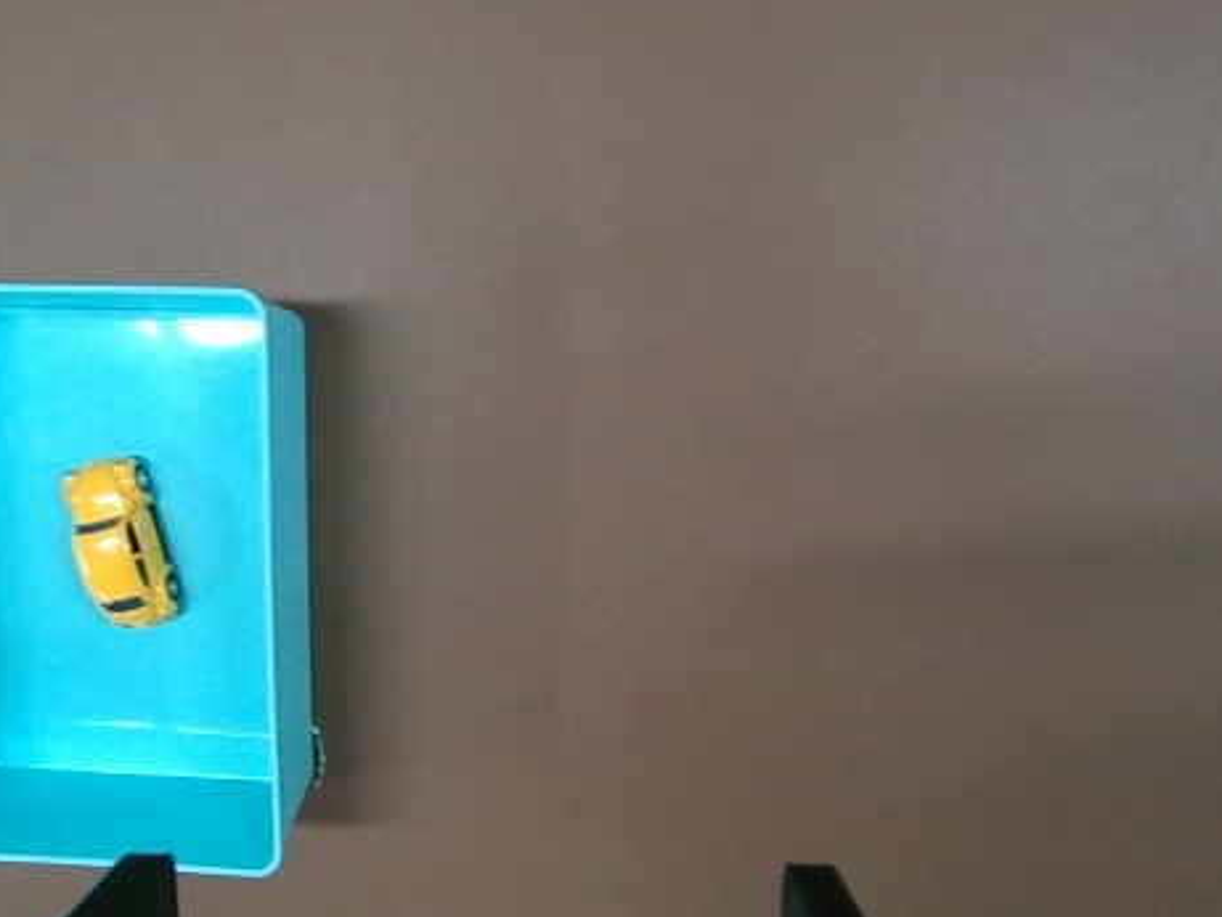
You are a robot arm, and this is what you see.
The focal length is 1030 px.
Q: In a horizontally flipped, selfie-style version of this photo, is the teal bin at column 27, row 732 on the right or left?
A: right
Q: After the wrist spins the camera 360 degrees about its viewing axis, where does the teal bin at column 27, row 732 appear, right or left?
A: left
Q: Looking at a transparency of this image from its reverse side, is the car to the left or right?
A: right
